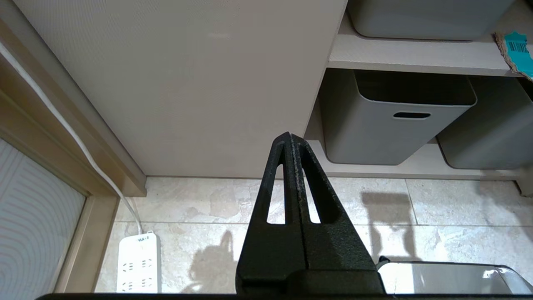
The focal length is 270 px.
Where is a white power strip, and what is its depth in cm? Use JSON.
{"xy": [139, 262], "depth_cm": 67.9}
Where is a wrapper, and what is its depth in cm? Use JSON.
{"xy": [518, 52], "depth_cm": 47.5}
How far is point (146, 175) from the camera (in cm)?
80.7
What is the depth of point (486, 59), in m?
0.47
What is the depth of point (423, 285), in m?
0.47
